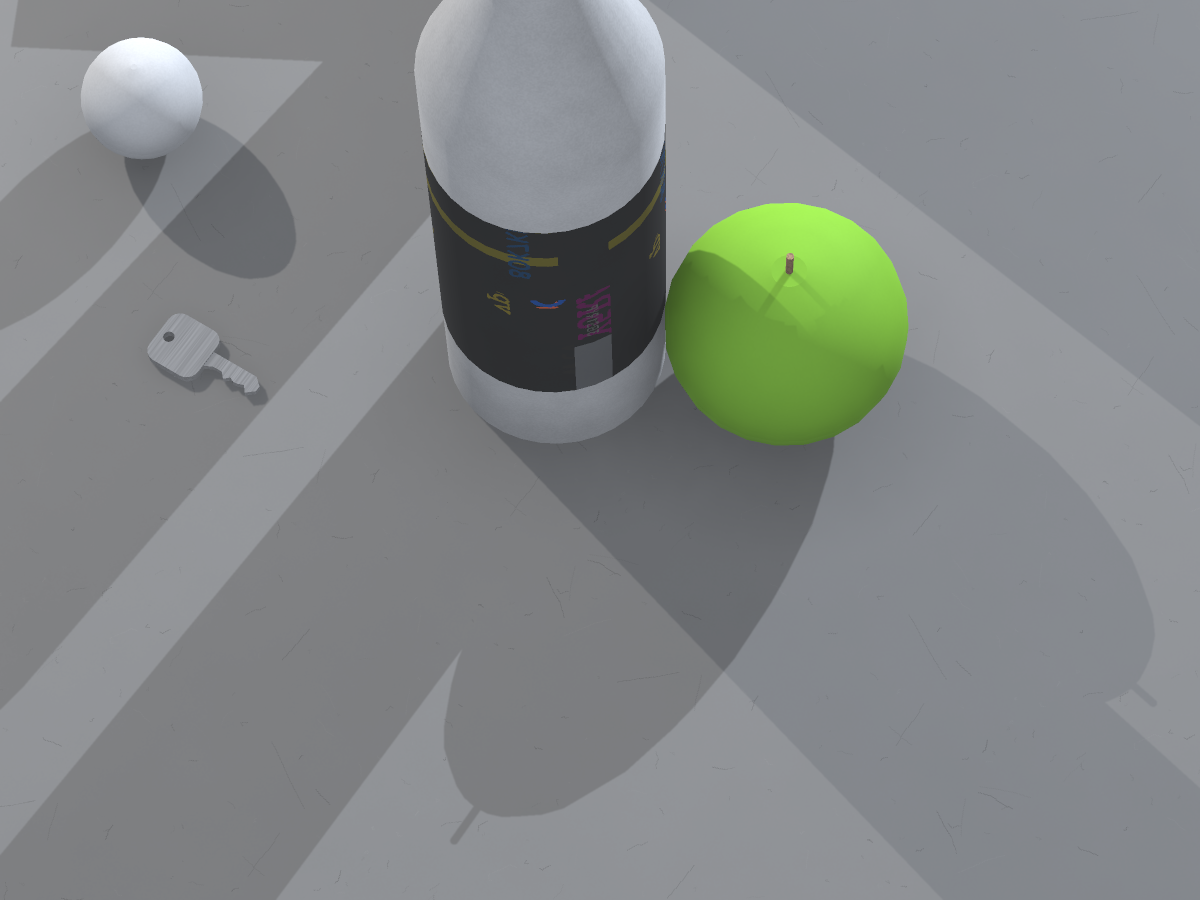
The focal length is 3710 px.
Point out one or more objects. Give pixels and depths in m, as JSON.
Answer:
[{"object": "ball", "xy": [141, 98], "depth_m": 1.290}]

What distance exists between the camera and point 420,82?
111.7 cm

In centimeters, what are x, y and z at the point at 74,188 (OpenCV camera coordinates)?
(-18.7, -9.3, 132.1)

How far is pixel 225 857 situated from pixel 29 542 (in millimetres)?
134

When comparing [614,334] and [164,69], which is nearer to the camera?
[614,334]

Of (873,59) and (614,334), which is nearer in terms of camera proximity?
(614,334)

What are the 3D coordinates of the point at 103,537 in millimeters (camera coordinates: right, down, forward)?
(-169, 30, 1262)

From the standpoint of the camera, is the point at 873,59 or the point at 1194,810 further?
the point at 873,59

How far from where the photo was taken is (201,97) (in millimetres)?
1309

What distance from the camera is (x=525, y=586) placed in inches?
49.29

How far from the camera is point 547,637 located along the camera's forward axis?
4.081ft

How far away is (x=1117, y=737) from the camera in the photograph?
1.23 m

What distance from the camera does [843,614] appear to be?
124.6 centimetres

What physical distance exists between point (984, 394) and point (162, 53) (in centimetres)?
31.0

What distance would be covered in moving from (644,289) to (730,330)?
32 millimetres

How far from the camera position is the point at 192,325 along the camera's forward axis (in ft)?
4.24

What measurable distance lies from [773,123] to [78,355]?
260 millimetres

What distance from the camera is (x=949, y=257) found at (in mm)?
1303
